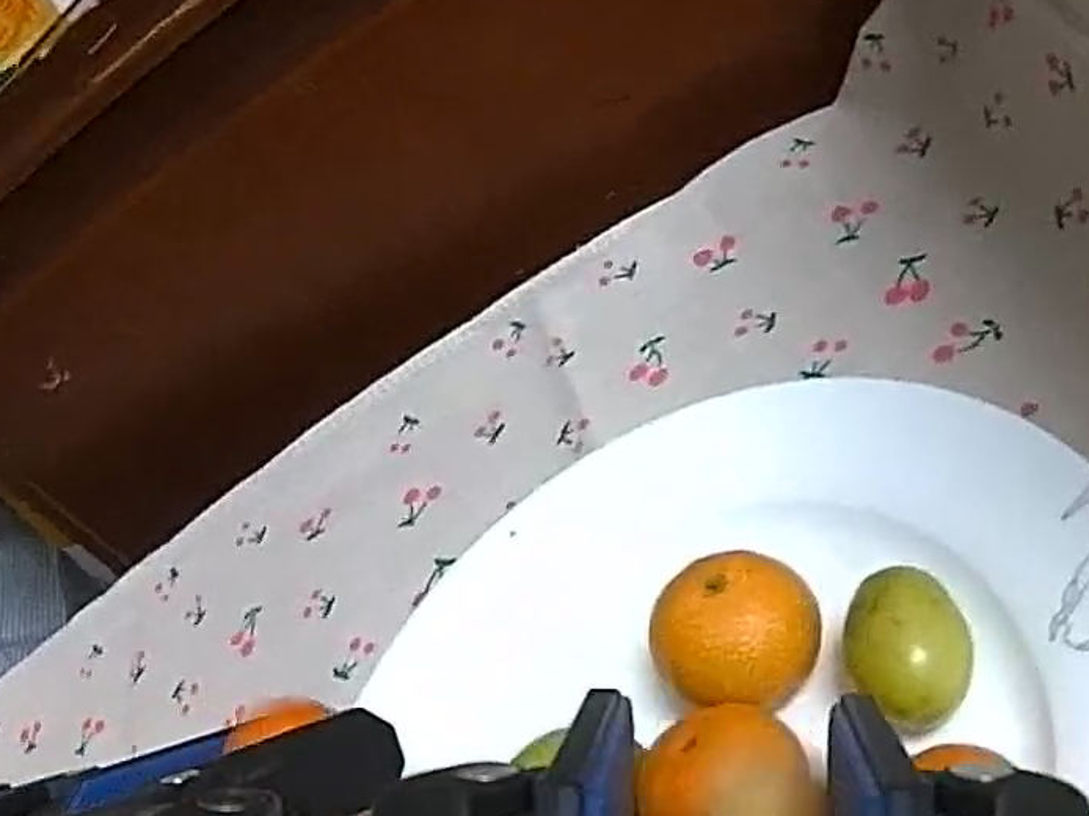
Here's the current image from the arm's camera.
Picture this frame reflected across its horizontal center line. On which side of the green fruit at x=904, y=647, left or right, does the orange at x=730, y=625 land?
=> left
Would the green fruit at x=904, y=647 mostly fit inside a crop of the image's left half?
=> no
